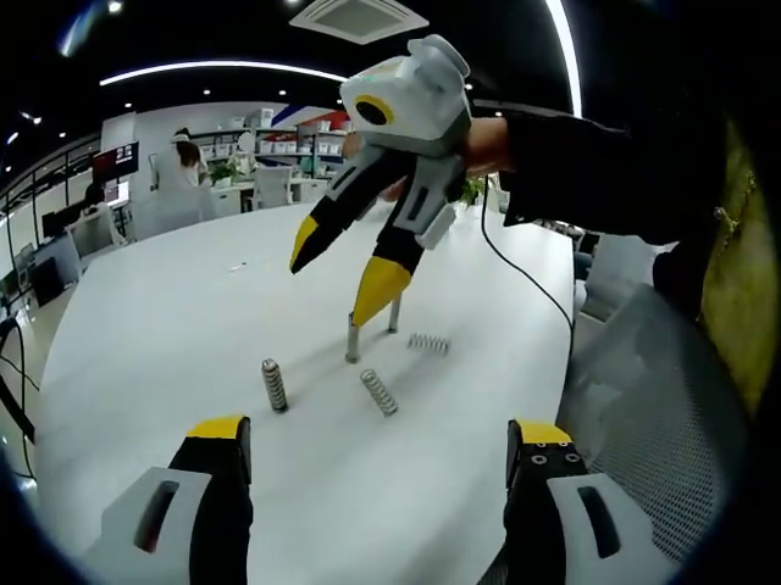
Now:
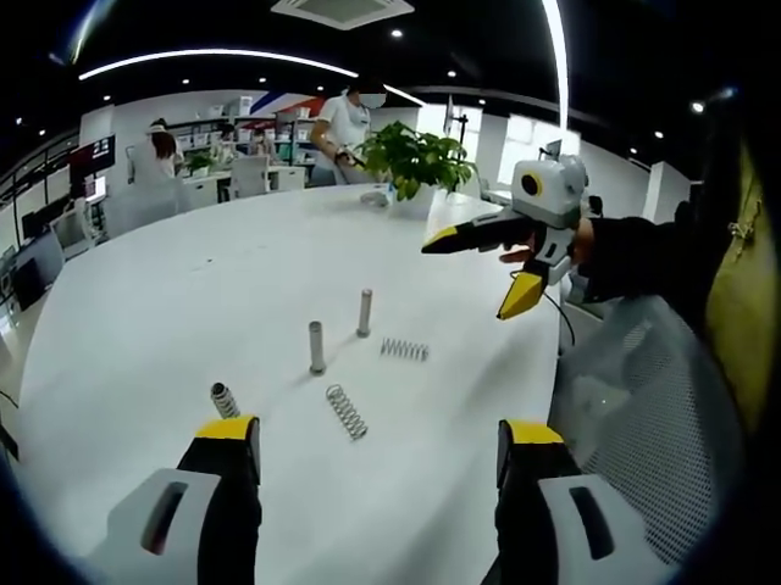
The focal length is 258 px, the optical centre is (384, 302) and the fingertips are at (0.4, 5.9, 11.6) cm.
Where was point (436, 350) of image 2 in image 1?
[457, 344]
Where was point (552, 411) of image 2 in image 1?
[560, 409]
